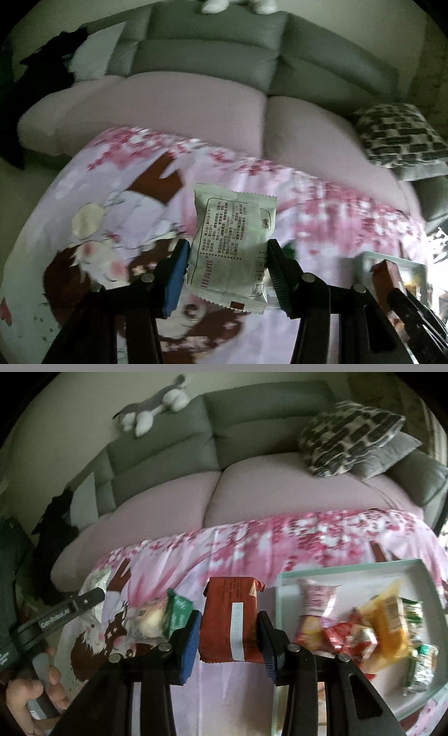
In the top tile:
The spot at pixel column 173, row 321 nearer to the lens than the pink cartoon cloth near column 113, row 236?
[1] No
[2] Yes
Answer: 2
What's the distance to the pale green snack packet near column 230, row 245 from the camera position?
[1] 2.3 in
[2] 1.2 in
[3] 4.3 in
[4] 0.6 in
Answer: 3
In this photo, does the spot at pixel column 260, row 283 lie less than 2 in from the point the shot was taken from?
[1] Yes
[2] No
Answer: 2
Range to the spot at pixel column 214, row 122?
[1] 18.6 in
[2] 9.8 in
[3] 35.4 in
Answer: 1
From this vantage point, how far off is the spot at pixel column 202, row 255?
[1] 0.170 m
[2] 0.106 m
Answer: 2
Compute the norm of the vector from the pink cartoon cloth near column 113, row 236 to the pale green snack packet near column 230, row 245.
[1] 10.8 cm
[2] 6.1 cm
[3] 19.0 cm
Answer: 3
